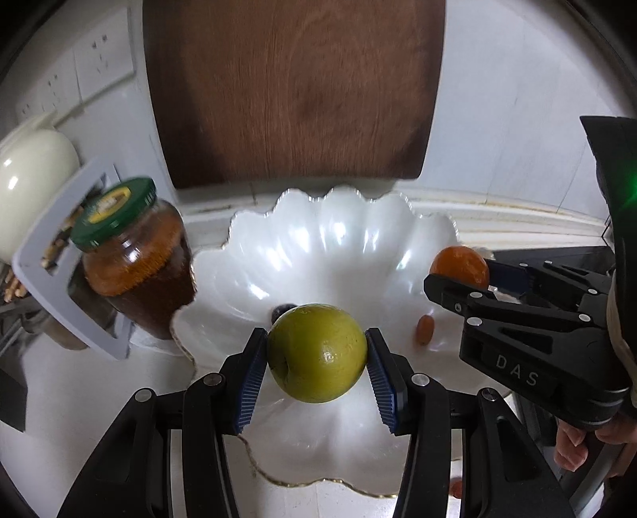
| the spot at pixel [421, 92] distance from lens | 6 inches |
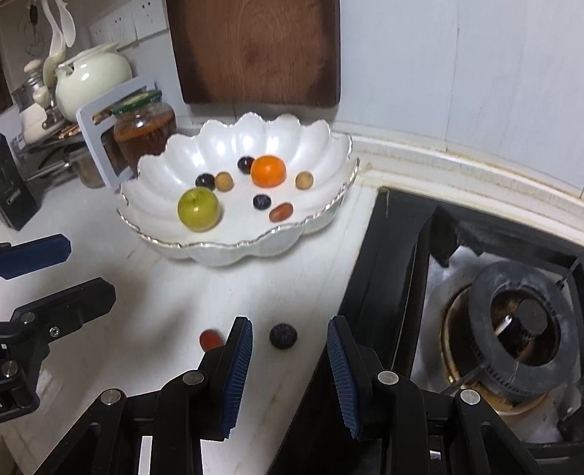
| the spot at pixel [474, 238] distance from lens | 8 inches |
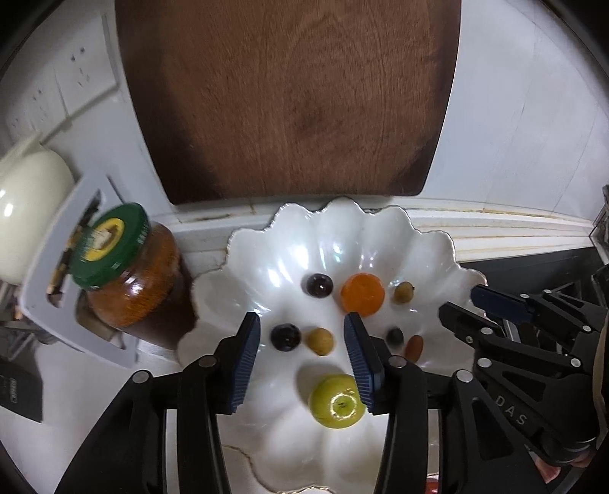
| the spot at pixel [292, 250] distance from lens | 10 inches |
